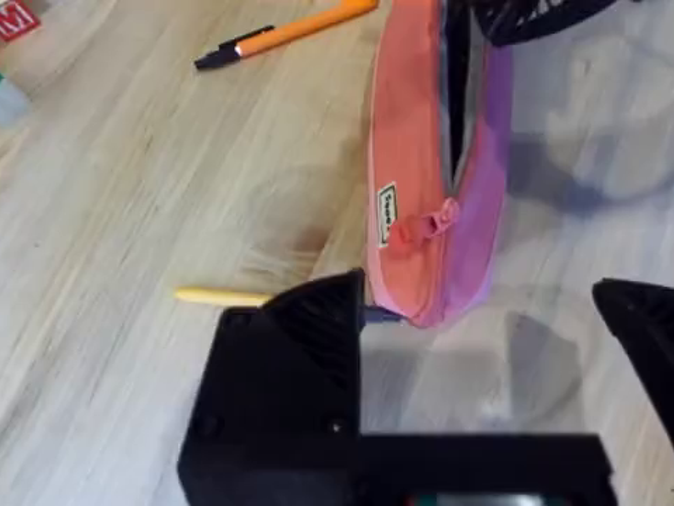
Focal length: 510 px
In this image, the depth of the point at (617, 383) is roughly 31.2 cm.
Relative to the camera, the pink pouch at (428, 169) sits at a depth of 25.9 cm.
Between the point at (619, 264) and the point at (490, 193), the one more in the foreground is the point at (490, 193).
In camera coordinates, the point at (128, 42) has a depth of 39.6 cm.
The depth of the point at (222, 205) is 35.7 cm.
